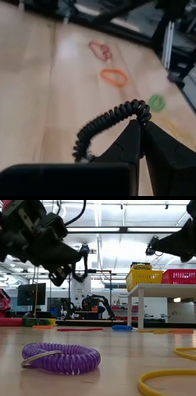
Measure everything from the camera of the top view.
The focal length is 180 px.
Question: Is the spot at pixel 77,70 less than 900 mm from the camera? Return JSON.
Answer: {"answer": true}

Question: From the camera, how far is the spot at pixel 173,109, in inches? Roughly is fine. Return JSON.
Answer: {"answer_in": 15}

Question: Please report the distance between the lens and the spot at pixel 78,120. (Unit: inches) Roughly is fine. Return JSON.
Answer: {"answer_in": 11}

